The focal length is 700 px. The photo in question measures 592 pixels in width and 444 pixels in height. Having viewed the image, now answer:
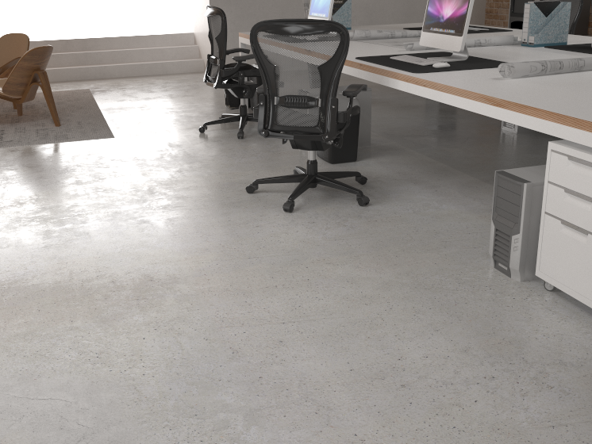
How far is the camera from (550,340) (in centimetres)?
267

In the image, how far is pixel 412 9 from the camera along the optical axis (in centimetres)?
1026

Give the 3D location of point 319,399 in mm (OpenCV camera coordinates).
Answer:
(75, 577, 2317)

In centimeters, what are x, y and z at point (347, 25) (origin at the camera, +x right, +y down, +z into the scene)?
(50, -194, 691)

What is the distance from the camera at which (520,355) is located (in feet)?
8.44

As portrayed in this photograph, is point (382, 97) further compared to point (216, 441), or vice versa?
point (382, 97)

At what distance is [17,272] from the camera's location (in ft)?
10.8

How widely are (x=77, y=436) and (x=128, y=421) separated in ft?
0.52

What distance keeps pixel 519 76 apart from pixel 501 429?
6.97 ft

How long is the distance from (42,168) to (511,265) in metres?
3.46

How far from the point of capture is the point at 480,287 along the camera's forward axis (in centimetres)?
311

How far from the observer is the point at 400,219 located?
3952 mm

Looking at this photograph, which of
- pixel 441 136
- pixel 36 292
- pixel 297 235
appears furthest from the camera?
pixel 441 136

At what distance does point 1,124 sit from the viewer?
21.9ft

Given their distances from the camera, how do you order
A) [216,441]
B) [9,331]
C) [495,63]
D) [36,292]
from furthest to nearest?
[495,63], [36,292], [9,331], [216,441]

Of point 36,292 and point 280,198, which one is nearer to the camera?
point 36,292

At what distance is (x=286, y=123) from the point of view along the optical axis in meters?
4.17

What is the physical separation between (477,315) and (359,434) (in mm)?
928

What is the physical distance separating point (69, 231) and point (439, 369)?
2237 millimetres

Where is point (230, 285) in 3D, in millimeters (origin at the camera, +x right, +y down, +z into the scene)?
(-294, 282, 3150)

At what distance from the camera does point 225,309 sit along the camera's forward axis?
9.59 feet

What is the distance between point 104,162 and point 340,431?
360cm

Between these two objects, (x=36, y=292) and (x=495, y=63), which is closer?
(x=36, y=292)
